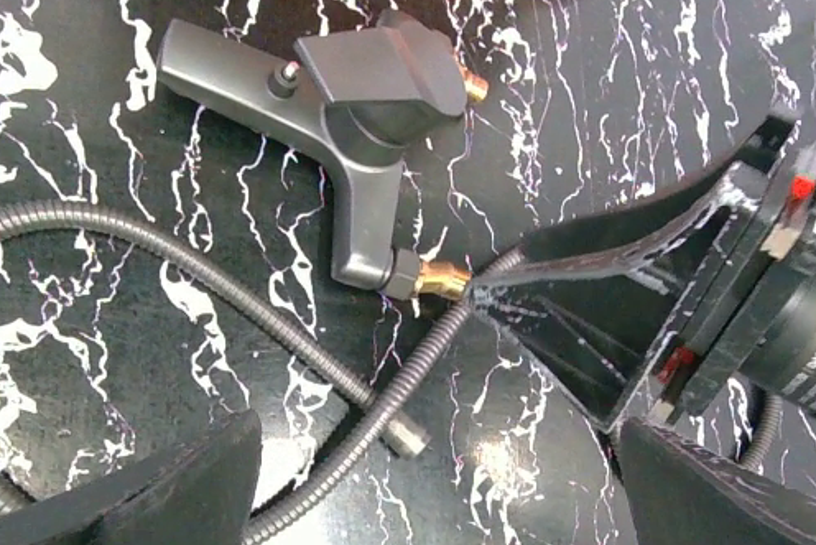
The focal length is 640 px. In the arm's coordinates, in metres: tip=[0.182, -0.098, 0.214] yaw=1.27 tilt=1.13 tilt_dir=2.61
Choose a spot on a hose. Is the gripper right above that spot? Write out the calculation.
Hose: at (84, 218)
Spot straight below the gripper: (265, 454)
Gap right in the picture ≈ -0.095 m
Gap up in the picture ≈ 0.107 m
Picture right, in the arm's axes = (cos(yaw), sin(yaw)) = (cos(1.27), sin(1.27)) = (0.296, 0.955)
Picture up, in the arm's axes = (-sin(yaw), cos(yaw)) = (-0.955, 0.296)
Move = gap right × picture right + gap up × picture up = -0.095 × (0.296, 0.955) + 0.107 × (-0.955, 0.296) = (-0.130, -0.059) m
Goal = tip + move = (0.182, -0.098) + (-0.130, -0.059) = (0.052, -0.157) m
Distance to move = √((-0.130)² + (-0.059)²) = 0.143 m
Lined up (within 0.02 m)? 0.143 ≥ 0.02, so no
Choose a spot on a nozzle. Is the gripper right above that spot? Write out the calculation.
Nozzle: at (380, 99)
Spot straight below the gripper: (265, 454)
Gap right in the picture ≈ 0.012 m
Gap up in the picture ≈ 0.136 m
Picture right, in the arm's axes = (cos(yaw), sin(yaw)) = (cos(1.27), sin(1.27)) = (0.296, 0.955)
Picture up, in the arm's axes = (-sin(yaw), cos(yaw)) = (-0.955, 0.296)
Move = gap right × picture right + gap up × picture up = 0.012 × (0.296, 0.955) + 0.136 × (-0.955, 0.296) = (-0.126, 0.052) m
Goal = tip + move = (0.182, -0.098) + (-0.126, 0.052) = (0.056, -0.046) m
Distance to move = √((-0.126)² + 0.052²) = 0.136 m
Lined up (within 0.02 m)? 0.136 ≥ 0.02, so no
